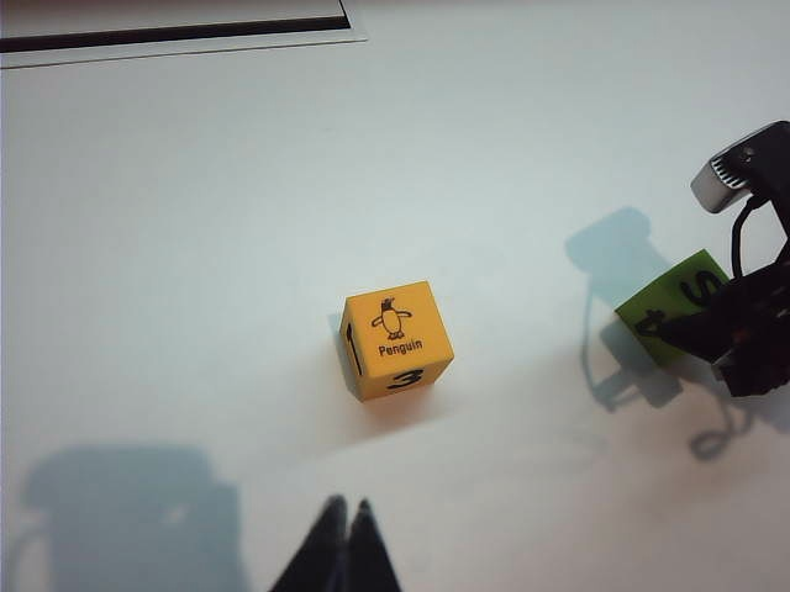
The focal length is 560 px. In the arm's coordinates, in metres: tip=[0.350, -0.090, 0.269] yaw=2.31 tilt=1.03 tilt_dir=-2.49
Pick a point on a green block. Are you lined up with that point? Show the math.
Green block: pixel (679, 292)
Going straight down, the gripper lands at: (317, 584)
Offset right in the image ≈ 0.217 m
Offset up in the image ≈ 0.176 m
Image right, in the arm's axes = (cos(yaw), sin(yaw)) = (cos(2.31), sin(2.31)) = (-0.674, 0.739)
Image up, in the arm's axes = (-sin(yaw), cos(yaw)) = (-0.739, -0.674)
Move = offset right × image right + offset up × image up = 0.217 × (-0.674, 0.739) + 0.176 × (-0.739, -0.674) = (-0.276, 0.042) m
Target = tip + move = (0.350, -0.090) + (-0.276, 0.042) = (0.074, -0.048) m
Length of the move = √((-0.276)² + 0.042²) = 0.279 m
Lined up (within 0.02 m)? 0.279 ≥ 0.02, so no
